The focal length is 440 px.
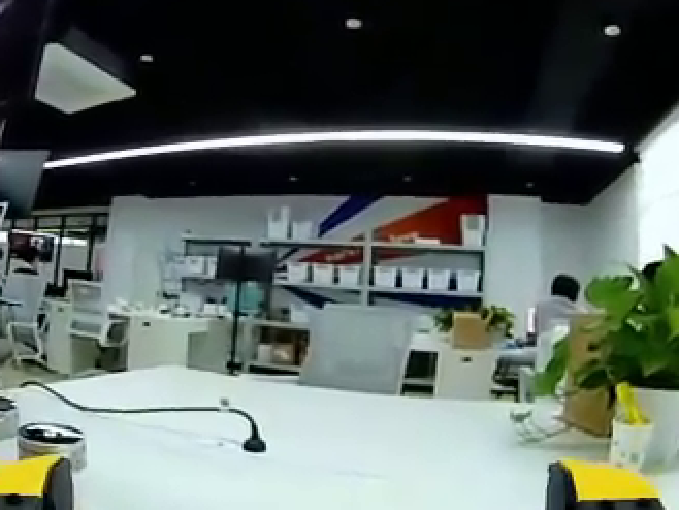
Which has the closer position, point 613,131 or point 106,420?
point 106,420

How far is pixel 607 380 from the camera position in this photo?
0.600 meters

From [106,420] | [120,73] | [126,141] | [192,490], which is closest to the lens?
[192,490]

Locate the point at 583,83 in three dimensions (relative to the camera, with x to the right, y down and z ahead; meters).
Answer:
(1.865, -1.306, 2.753)

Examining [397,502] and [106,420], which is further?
[106,420]

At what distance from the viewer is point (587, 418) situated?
762 mm

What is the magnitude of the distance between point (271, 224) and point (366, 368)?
411.8 cm

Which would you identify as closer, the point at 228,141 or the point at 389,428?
the point at 389,428

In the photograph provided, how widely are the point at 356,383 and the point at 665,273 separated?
1231 mm

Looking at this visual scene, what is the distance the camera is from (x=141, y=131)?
405.1 centimetres

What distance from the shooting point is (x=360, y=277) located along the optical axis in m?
5.284

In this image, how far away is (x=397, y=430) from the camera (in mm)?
797

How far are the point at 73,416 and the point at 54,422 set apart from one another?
0.052 m

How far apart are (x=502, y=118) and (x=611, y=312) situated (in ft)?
10.798

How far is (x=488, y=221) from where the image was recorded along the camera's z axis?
5.217 meters

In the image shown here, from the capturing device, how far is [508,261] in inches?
198.85

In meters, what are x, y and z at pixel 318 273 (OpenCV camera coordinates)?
(-0.255, 0.229, 5.386)

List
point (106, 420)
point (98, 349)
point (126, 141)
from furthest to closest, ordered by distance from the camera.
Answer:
point (126, 141) → point (98, 349) → point (106, 420)

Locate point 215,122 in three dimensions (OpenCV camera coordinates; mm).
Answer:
(-1176, -1282, 3937)

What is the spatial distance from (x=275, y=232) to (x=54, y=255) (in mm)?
3084

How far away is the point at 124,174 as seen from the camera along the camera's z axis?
5.179 metres

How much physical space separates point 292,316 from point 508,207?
10.087ft

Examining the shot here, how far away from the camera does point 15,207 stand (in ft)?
5.282
